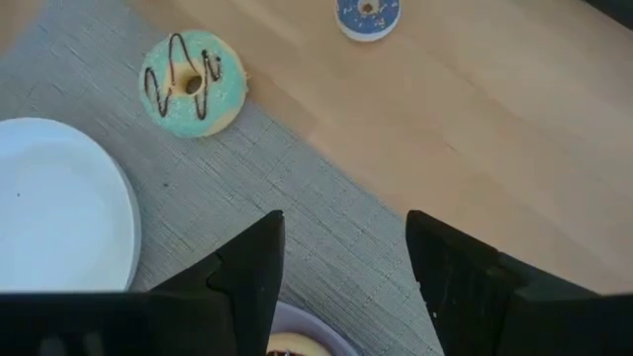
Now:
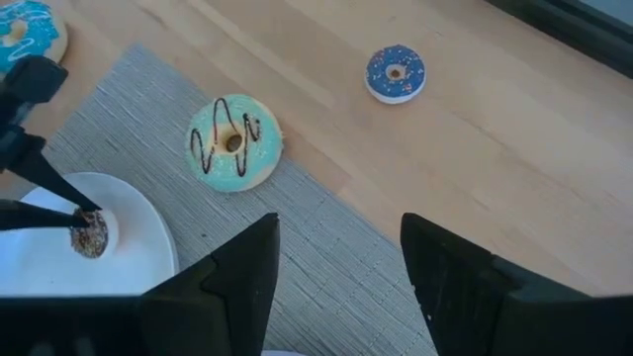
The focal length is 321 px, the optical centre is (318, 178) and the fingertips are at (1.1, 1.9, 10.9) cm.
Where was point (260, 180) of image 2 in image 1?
[223, 125]
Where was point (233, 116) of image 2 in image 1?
[191, 53]
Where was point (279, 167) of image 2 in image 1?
[244, 111]
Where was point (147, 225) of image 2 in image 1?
[103, 175]
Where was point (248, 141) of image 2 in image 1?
[208, 82]
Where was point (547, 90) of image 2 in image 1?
[525, 30]
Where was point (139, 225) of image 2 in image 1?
[94, 176]
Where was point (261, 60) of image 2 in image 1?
out of view
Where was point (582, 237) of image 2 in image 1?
[550, 182]
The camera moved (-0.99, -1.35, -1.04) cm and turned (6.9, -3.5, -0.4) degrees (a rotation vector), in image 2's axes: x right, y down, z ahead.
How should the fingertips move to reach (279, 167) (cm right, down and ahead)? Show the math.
Same point in image 1: (244, 111)
Lens distortion: small, but there's too little parallax to triangulate reliably
Estimated depth ≈ 27.6 cm
Right of the camera = (x − centre x) × depth ÷ focal length = (279 − 318) × 27.6 ÷ 321 = -3.4 cm
Down from the camera = (y − centre y) × depth ÷ focal length = (167 − 178) × 27.6 ÷ 321 = -0.9 cm
From the fingertips = (right, down, depth) − fingertips = (-3.4, -0.9, 27.6) − (1.1, 1.9, 10.9) = (-4.5, -2.8, 16.7) cm
Is that point where the fingertips would close? no
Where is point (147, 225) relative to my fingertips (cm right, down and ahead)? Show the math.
Same point in image 1: (103, 175)
Lens distortion: small
Corrected for the turn = (103, 175) rotated by (-6.9, 3.5, 0.4) degrees = (129, 212)
Parallax in x = 129 − 147 = -18 px
Pixels from centre = 129 − 318 = -189 px
Depth = (focal length × move right − pixels from centre × move ahead) ÷ parallax = (321 × (-0.99) − (-189) × (-1.04)) ÷ (-18) = (-317.79 − 196.56) ÷ (-18) = -514.35 ÷ (-18) = 28.6 cm
Right of the camera = (x − centre x) × depth ÷ focal length = (147 − 318) × 28.6 ÷ 321 = -15.2 cm
Down from the camera = (y − centre y) × depth ÷ focal length = (225 − 178) × 28.6 ÷ 321 = 4.2 cm
From the fingertips = (right, down, depth) − fingertips = (-15.2, 4.2, 28.6) − (1.1, 1.9, 10.9) = (-16.3, 2.3, 17.7) cm
Is that point where the fingertips would close? no
